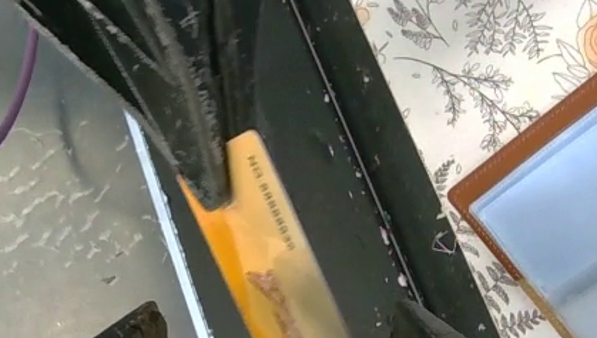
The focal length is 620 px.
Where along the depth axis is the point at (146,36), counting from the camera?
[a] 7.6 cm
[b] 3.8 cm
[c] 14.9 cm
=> c
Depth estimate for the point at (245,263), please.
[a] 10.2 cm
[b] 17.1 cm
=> b
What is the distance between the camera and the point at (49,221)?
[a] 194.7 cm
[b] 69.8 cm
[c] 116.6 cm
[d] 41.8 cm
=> d
